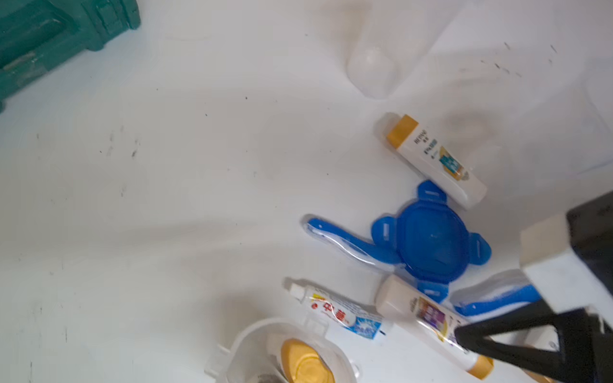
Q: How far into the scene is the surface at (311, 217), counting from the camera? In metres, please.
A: 0.340 m
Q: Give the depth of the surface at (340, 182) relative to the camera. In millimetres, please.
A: 361 mm
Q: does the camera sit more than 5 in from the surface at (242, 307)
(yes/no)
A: yes
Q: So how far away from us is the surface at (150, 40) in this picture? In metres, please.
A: 0.364 m
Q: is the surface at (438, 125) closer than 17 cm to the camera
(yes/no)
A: no
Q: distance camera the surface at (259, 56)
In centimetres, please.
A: 38.9 cm
